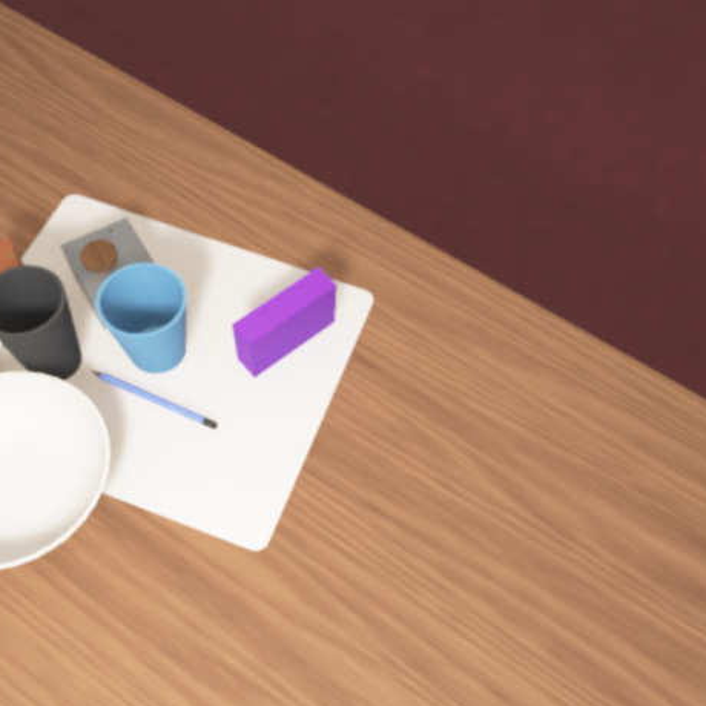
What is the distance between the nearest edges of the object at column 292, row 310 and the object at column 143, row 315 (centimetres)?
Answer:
4 centimeters.
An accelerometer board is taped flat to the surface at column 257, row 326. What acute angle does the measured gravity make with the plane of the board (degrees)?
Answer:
89°.
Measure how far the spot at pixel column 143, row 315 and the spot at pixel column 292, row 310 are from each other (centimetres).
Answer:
14 centimeters.
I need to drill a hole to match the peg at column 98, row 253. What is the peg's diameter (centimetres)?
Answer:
3 centimeters.
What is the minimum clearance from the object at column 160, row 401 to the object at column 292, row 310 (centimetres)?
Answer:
5 centimeters.
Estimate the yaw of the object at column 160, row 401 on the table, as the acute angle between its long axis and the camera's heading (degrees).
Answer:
70°.
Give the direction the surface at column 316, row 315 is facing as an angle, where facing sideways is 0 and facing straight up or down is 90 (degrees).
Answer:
0°.
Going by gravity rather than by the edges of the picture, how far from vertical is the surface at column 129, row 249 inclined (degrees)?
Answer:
90°.
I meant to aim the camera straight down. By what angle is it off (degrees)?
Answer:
30°.
